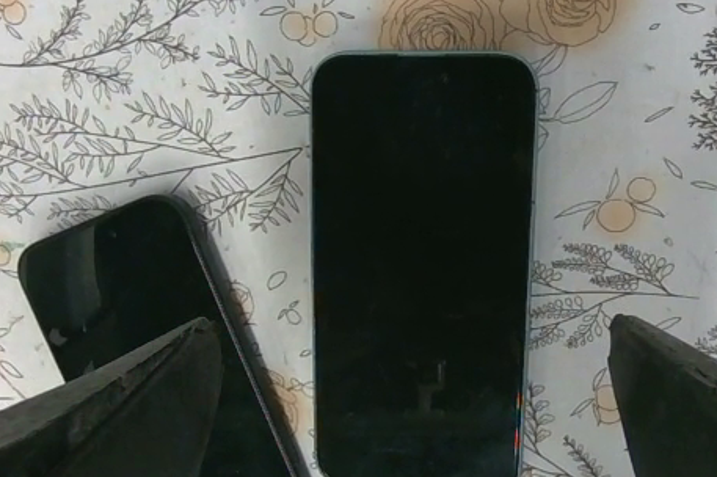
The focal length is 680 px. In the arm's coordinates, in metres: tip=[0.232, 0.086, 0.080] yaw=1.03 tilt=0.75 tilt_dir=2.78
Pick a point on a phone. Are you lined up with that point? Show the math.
Phone: pixel (422, 131)
Where the gripper would land if lowered vertically: (451, 277)
Gap right in the picture ≈ -0.008 m
Gap up in the picture ≈ 0.045 m
Picture right, in the arm's axes = (cos(yaw), sin(yaw)) = (cos(1.03), sin(1.03)) = (0.515, 0.857)
Picture up, in the arm's axes = (-sin(yaw), cos(yaw)) = (-0.857, 0.515)
Move = gap right · picture right + gap up · picture up = -0.008 · (0.515, 0.857) + 0.045 · (-0.857, 0.515) = (-0.043, 0.016) m
New position = tip + move = (0.232, 0.086) + (-0.043, 0.016) = (0.189, 0.102) m
Distance to move = √((-0.043)² + 0.016²) = 0.046 m
Lined up (within 0.02 m)? 0.046 ≥ 0.02, so no
